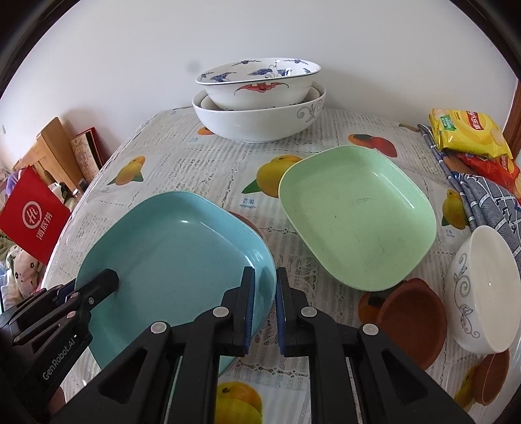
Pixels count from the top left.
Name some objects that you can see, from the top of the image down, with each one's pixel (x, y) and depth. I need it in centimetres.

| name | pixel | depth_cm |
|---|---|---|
| blue floral white bowl | [265, 83] | 18.0 |
| white bowl | [264, 125] | 21.3 |
| green plate | [367, 223] | 18.3 |

